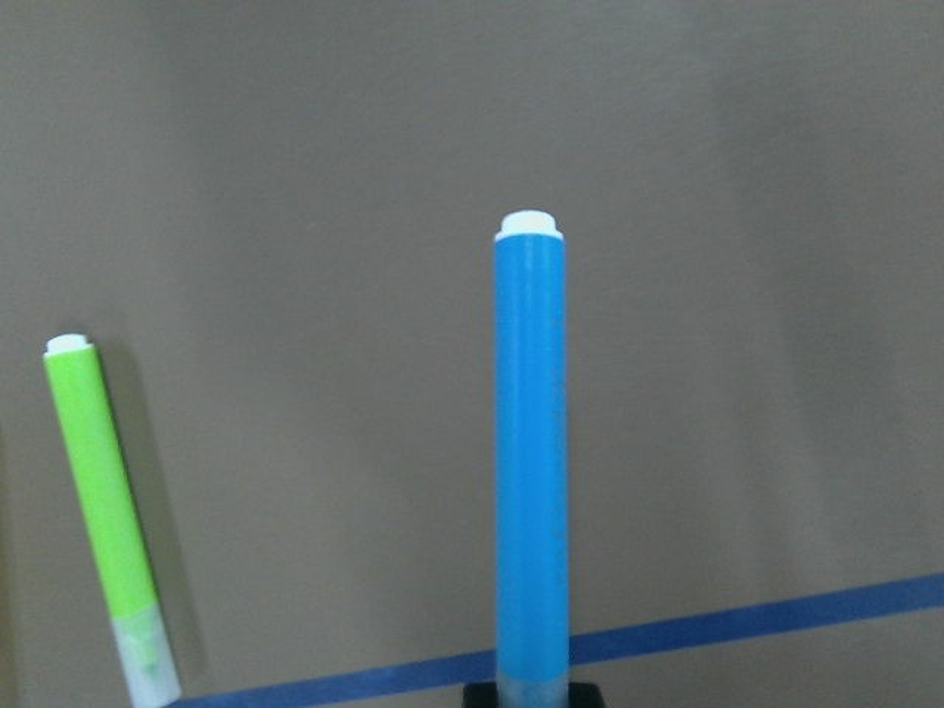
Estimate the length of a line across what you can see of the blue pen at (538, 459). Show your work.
Physical size: about 1.4 cm
Endpoints: (497, 459), (565, 459)
Apparent size = 565 - 497 = 68 px
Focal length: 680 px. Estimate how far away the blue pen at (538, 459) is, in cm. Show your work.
Depth = focal length * physical size / apparent size = 680 * 1.4 / 68 = 14.0 cm
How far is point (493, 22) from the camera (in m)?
0.230
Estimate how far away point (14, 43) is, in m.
0.261
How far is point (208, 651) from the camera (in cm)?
27.0
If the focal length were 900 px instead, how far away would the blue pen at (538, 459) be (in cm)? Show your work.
Depth = focal length * physical size / apparent size = 900 * 1.4 / 68 = 18.5 cm
